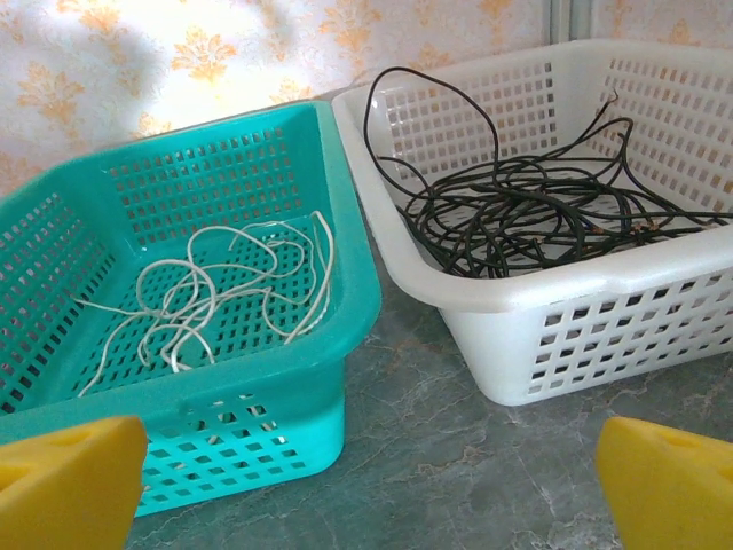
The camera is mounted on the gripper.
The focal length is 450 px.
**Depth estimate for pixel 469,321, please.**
About 16.6 centimetres.

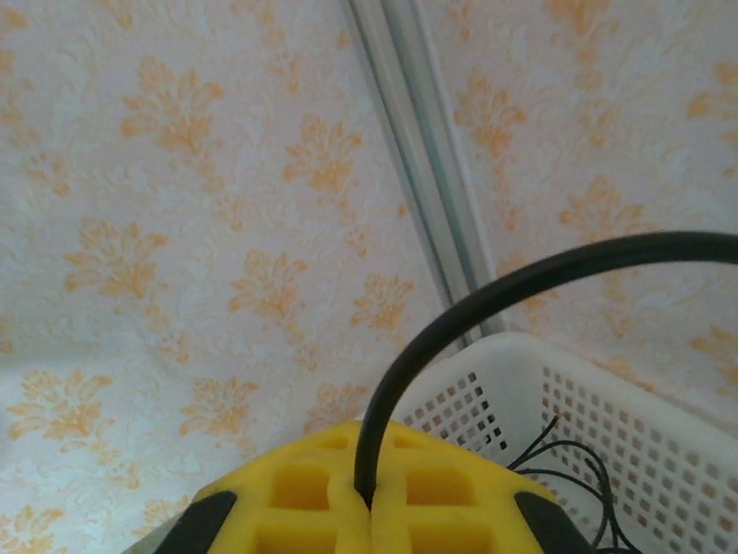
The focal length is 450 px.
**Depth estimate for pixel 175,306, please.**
About 28.5 centimetres.

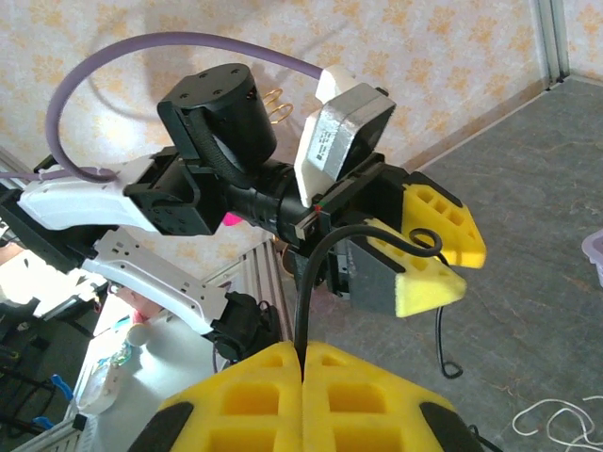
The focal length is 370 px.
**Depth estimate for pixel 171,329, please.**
About 85.3 centimetres.

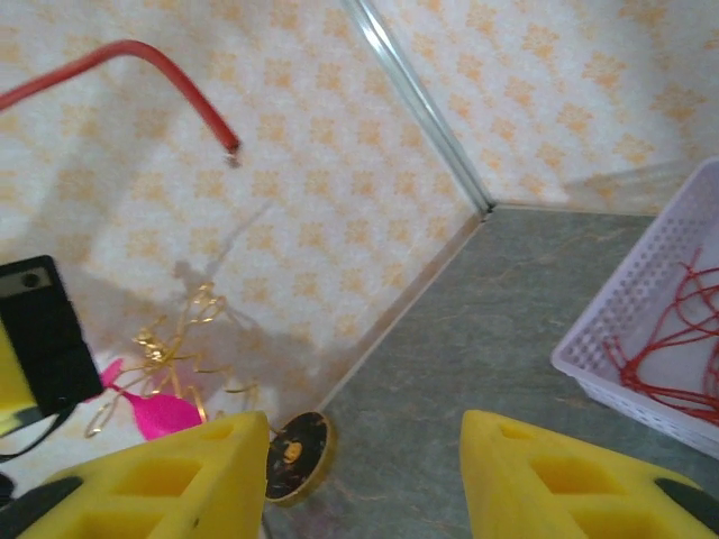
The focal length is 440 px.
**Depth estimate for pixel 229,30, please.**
About 69.1 centimetres.

